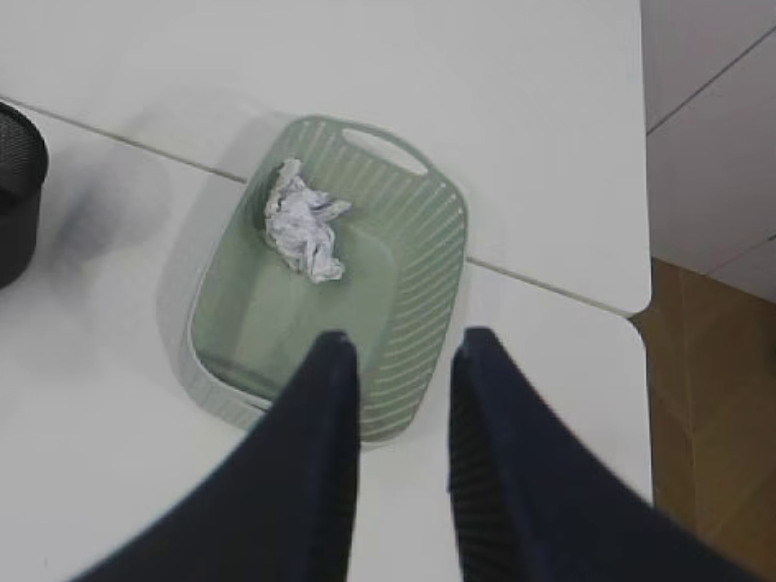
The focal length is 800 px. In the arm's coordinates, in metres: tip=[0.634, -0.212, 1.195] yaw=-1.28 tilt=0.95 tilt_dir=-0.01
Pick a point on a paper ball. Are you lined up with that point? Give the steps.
Paper ball: at (304, 224)
Going straight down, the gripper lands at: (109, 533)
Error right in the picture ≈ 0.097 m
Error up in the picture ≈ 0.193 m
Picture right, in the arm's axes = (cos(yaw), sin(yaw)) = (cos(-1.28), sin(-1.28)) = (0.287, -0.958)
Picture up, in the arm's axes = (-sin(yaw), cos(yaw)) = (0.958, 0.287)
Move = error right * picture right + error up * picture up = 0.097 * (0.287, -0.958) + 0.193 * (0.958, 0.287) = (0.213, -0.038) m
Target = tip + move = (0.634, -0.212) + (0.213, -0.038) = (0.847, -0.250) m
Length of the move = sqrt(0.213^2 + (-0.038)^2) = 0.216 m
Lined up (within 0.02 m)? 0.216 >= 0.02, so no
